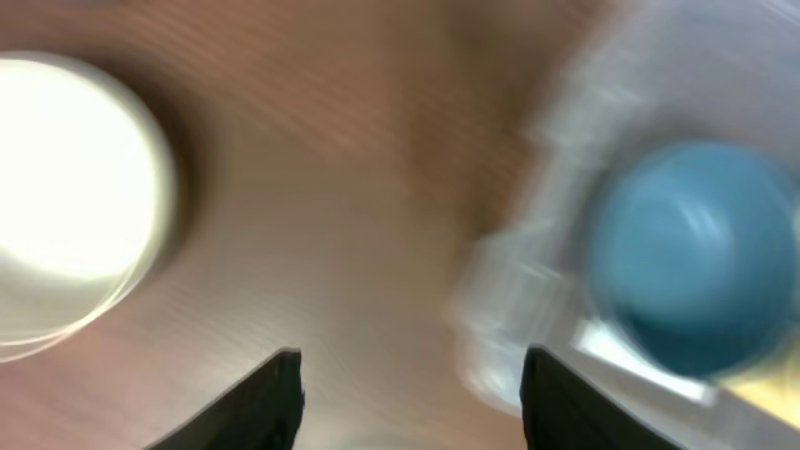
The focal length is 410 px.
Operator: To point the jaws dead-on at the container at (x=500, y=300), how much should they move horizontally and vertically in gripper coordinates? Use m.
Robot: Right 0.084 m; down 0.135 m
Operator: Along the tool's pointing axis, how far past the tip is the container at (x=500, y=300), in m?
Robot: 0.210 m
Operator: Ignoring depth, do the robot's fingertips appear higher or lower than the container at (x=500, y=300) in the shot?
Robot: Lower
